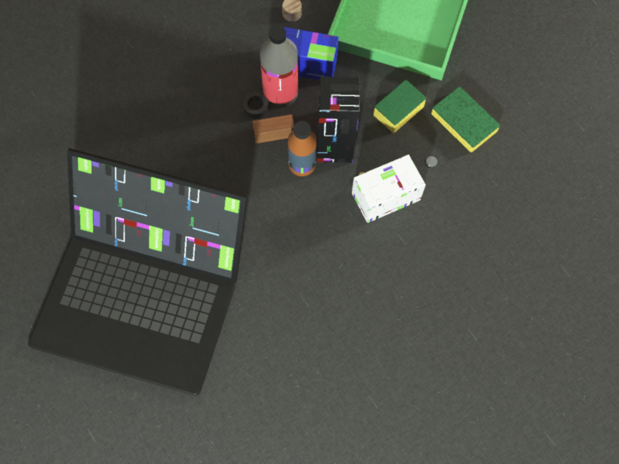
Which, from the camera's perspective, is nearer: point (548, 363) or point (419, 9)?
point (548, 363)

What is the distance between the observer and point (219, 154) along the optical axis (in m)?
1.563

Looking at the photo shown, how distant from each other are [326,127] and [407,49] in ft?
1.109

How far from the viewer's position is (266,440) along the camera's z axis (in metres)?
1.374

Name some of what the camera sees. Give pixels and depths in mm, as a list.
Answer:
- sponge (399, 106): 1562 mm

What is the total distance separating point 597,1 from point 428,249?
2.226 feet

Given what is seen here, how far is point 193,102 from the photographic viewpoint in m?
1.603

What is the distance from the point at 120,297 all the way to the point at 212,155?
1.074ft

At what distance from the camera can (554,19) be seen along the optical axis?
1680 mm

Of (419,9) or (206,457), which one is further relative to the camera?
(419,9)

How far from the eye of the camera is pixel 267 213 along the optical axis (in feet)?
4.988

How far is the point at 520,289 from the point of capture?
1.472m

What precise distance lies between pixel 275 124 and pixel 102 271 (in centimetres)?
42.5

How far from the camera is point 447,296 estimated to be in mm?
1466

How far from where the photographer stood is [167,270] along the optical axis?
1.467 m

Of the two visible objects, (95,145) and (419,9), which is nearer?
(95,145)

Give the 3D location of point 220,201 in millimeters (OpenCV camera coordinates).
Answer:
(-149, -52, 1353)

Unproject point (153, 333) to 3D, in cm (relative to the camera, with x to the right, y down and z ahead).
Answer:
(-27.7, 18.1, 142.5)
